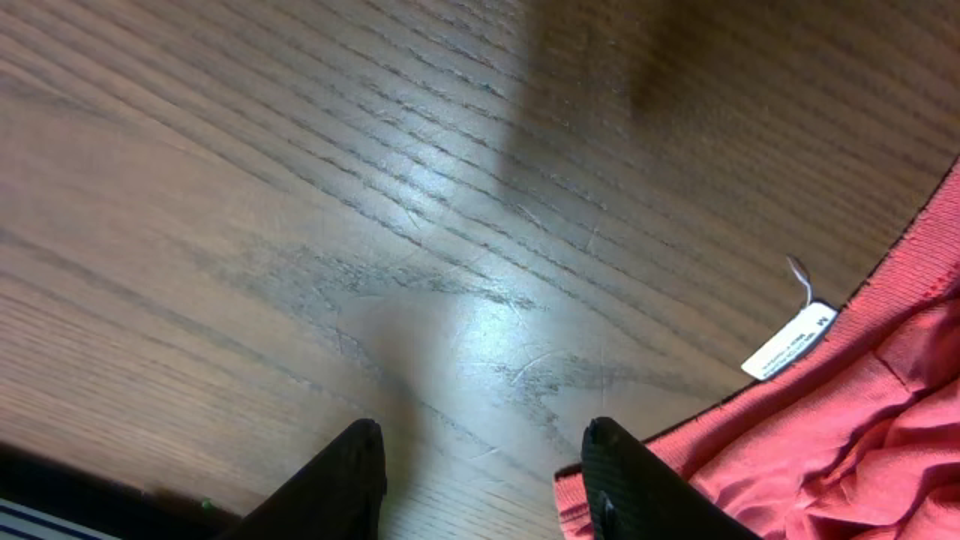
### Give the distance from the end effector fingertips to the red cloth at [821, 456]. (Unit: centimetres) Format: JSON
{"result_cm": 13.8}

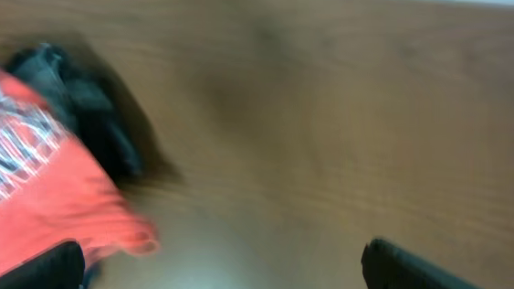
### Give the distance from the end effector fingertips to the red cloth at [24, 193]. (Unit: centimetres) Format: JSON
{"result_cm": 21.4}

